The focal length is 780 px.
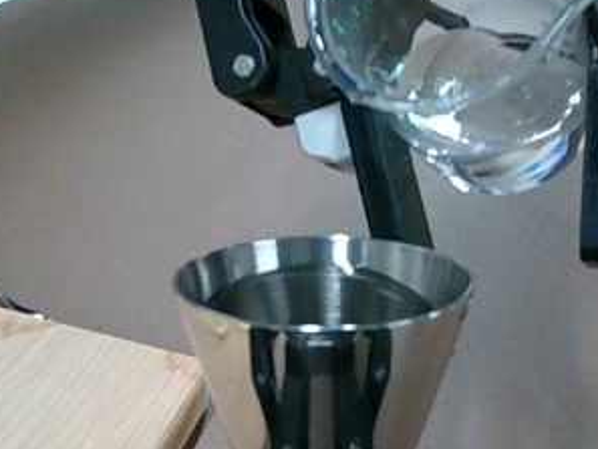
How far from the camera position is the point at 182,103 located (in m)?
0.47

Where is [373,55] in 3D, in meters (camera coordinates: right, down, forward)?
(0.016, -0.035, 0.162)

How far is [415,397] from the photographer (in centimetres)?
11.4

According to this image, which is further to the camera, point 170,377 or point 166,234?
point 166,234

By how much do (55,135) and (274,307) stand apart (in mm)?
314

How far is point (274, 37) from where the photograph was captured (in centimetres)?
20.5

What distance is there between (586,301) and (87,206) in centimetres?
22.9

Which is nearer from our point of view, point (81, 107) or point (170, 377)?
point (170, 377)

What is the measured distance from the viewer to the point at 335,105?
19.6cm

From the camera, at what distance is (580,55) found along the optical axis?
6.28 inches

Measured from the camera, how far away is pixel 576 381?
28.9cm

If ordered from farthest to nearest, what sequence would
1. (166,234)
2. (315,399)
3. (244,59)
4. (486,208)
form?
(486,208), (166,234), (244,59), (315,399)

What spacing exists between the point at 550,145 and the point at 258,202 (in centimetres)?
22.6

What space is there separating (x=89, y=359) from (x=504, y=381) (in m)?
0.15

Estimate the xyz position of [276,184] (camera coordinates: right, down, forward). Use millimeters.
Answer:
(-10, -20, 399)

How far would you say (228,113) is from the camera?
0.47 metres

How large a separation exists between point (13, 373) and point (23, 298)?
0.06 meters

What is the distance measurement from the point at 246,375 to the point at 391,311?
36 mm

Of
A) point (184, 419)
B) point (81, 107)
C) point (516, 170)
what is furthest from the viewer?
point (81, 107)

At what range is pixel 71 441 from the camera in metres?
0.23

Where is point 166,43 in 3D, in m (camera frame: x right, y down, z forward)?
(-0.090, -0.124, 0.554)

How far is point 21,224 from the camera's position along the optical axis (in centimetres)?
34.9

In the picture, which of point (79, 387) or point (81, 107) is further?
point (81, 107)
